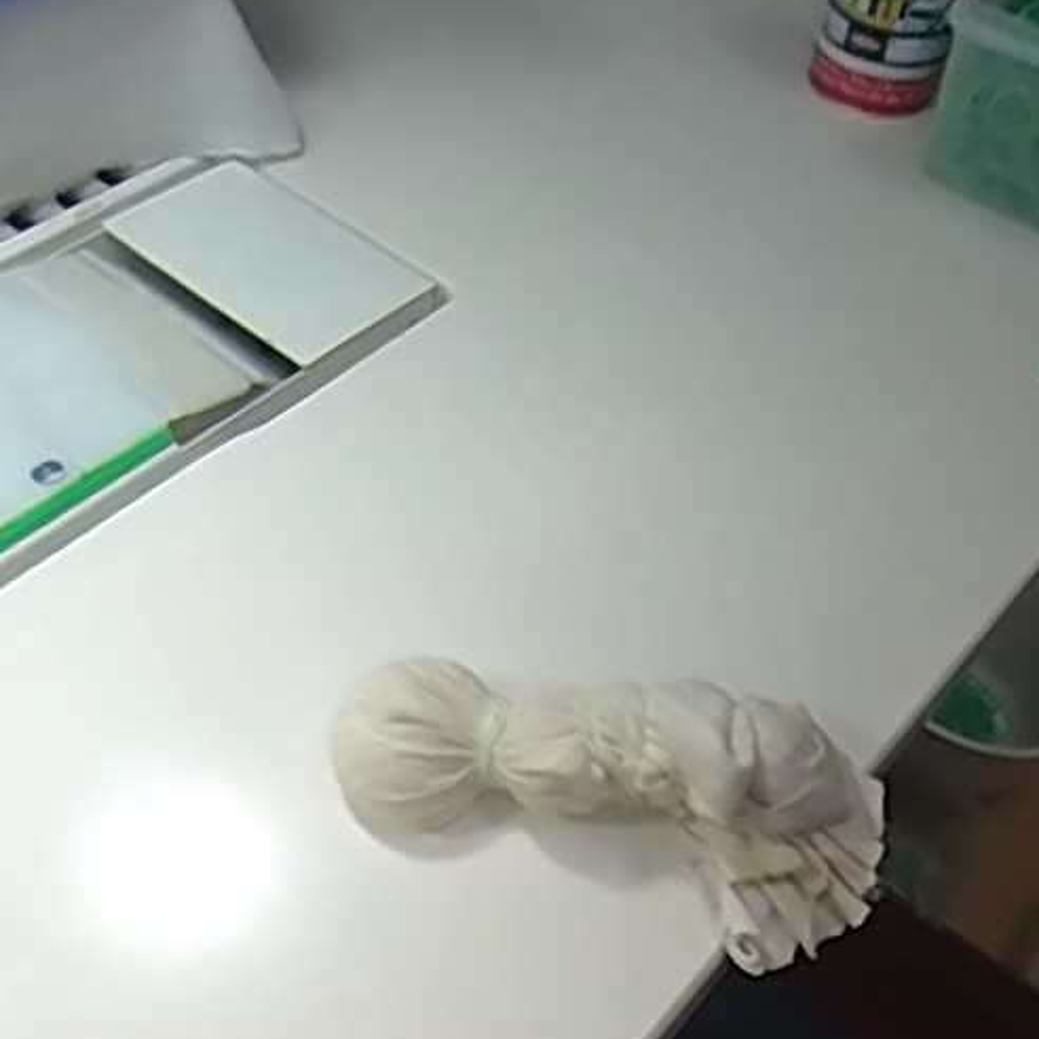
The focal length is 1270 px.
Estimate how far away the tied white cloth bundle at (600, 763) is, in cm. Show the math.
Endpoints: (351, 690), (881, 884)
True size: about 16.2 cm
Size in the image = sqrt((881 - 351)^2 + (884 - 690)^2) = 564 px
Distance = focal length * true size / size in the image = 1270 * 16.2 / 564 = 36.5 cm
